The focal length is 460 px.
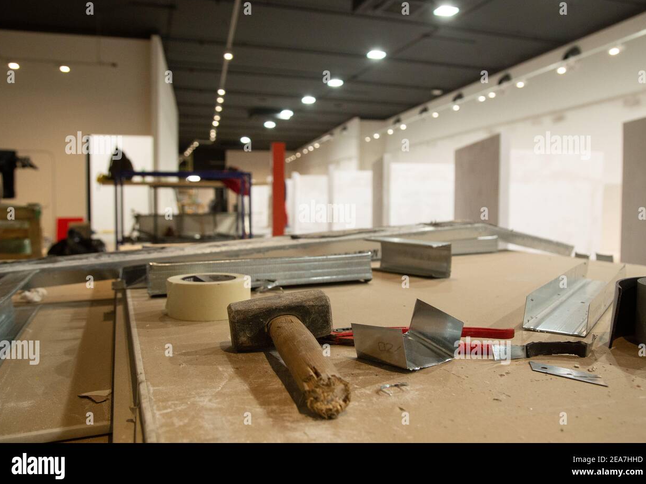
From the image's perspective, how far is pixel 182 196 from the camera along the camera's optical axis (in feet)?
27.6

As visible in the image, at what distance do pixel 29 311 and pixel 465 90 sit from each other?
9806mm

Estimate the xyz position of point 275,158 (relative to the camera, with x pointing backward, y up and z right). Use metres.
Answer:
(-5.88, 1.06, -0.60)

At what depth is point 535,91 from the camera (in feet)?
26.1

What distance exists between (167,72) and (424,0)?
4.48 metres

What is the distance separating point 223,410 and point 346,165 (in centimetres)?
1418

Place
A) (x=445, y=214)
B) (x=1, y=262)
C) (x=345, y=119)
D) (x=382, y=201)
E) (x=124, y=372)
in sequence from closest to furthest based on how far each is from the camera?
(x=124, y=372)
(x=1, y=262)
(x=382, y=201)
(x=445, y=214)
(x=345, y=119)

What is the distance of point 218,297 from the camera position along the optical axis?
130 cm

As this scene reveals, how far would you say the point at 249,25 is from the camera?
651 centimetres

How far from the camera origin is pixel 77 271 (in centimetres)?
192

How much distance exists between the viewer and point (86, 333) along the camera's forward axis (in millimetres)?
1445

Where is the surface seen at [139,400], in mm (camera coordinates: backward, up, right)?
(-764, -259, -300)

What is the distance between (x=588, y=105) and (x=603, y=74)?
0.47 m

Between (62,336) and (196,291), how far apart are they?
48cm

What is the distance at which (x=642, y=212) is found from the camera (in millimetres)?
2576

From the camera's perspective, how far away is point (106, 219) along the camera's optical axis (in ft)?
27.9

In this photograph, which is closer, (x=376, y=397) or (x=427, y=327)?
(x=376, y=397)

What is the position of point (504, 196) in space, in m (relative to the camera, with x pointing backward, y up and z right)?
(-3.53, 0.35, 1.39)

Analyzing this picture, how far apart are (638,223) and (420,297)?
5.84 ft

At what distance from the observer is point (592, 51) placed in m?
6.44

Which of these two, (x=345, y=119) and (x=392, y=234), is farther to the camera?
(x=345, y=119)

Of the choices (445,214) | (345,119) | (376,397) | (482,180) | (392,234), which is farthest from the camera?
(345,119)
